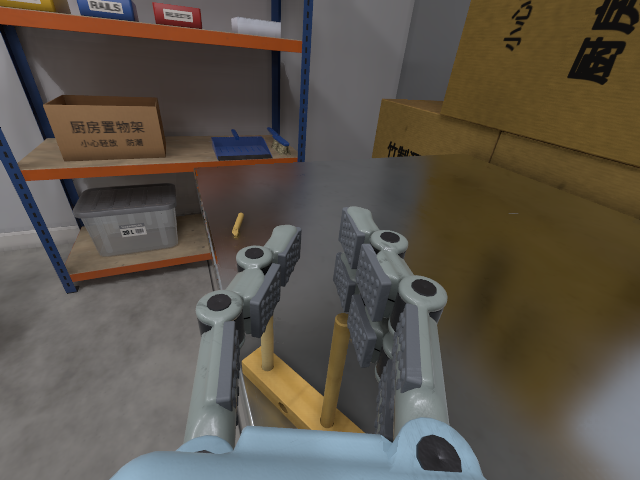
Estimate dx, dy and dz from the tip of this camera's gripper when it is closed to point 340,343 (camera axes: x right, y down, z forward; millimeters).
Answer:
(11, 48, 7)

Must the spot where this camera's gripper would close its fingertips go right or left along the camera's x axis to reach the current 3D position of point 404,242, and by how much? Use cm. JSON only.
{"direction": "right", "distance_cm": 3.4}

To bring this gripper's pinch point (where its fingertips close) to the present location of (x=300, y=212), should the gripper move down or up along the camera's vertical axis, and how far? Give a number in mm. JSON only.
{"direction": "up", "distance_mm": 52}

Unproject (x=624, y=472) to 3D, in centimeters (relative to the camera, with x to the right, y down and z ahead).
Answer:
(20.9, 16.0, 20.3)

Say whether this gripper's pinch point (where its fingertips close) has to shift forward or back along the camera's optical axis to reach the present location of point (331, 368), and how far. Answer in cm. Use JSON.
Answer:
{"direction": "forward", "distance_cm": 2.0}

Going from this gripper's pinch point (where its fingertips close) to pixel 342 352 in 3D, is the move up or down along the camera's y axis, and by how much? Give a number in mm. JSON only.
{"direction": "down", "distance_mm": 54}

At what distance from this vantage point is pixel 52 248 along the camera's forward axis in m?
1.20

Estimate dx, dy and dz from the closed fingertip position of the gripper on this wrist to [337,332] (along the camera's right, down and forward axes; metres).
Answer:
(0.009, 0.041, 0.004)

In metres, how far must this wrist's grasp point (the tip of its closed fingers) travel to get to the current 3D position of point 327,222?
0.33

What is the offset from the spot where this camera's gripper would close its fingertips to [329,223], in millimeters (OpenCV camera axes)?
(16, -32, 327)

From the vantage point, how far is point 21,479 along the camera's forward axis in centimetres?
76.3

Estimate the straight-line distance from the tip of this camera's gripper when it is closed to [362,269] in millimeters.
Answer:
37

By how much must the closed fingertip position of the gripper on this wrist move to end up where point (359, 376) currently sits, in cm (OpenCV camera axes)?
(3.4, 10.9, 10.3)

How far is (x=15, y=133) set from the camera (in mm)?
1325

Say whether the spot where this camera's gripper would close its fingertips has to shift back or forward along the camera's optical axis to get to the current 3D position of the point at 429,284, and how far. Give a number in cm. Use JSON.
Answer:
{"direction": "back", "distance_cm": 5.2}

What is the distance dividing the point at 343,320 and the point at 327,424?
9.4cm

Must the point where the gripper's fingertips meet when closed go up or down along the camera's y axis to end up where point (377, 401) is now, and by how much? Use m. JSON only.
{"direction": "down", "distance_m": 0.050}

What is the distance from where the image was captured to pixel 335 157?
2033 mm
